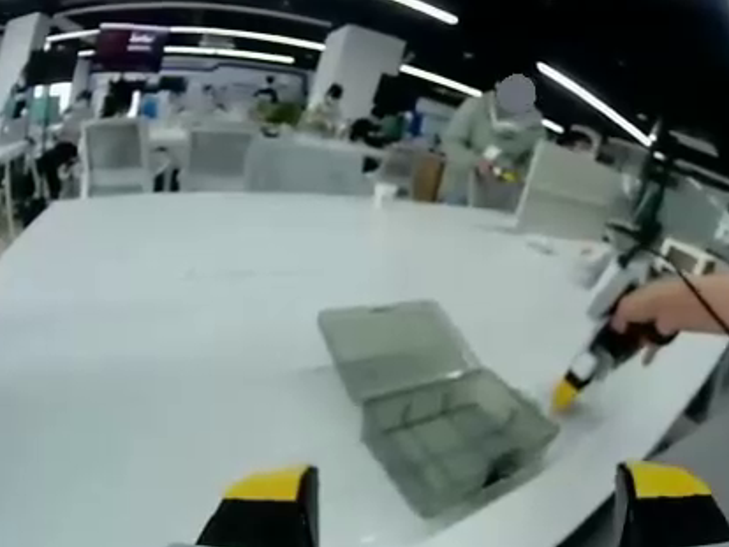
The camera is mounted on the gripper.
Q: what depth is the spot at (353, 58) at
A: Approx. 5.16 m
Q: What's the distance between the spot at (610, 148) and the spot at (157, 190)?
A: Approx. 5.53 m
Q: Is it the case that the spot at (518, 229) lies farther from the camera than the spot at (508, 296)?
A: Yep
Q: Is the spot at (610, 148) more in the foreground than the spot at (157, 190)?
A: Nope
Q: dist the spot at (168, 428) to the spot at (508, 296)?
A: Approx. 0.67 m
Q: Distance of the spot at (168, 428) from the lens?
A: Approx. 0.31 m
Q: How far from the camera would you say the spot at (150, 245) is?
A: Approx. 0.69 m
